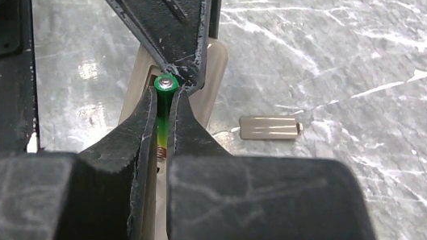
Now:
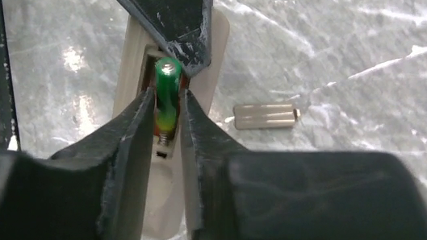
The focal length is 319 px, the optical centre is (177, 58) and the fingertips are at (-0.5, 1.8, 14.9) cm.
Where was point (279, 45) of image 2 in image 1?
[286, 63]
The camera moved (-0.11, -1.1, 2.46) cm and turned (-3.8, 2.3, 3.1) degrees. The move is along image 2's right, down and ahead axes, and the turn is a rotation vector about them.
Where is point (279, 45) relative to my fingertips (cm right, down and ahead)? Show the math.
In image 1: (286, 63)
Lens distortion: small
Without the rotation = (286, 63) rotated by (3.8, -2.3, -3.1) degrees = (272, 36)
Shift in y = 36 − 45 = -9 px, too small to triangulate
Estimated depth ≈ 34.0 cm
Right of the camera = (x − centre x) × depth ÷ focal length = (279 − 177) × 34.0 ÷ 319 = 10.9 cm
Down from the camera = (y − centre y) × depth ÷ focal length = (45 − 58) × 34.0 ÷ 319 = -1.4 cm
From the fingertips = (right, down, depth) − fingertips = (10.9, -1.4, 34.0) − (-0.5, 1.8, 14.9) = (11.4, -3.2, 19.1) cm
Would the fingertips close on that exact spot? no
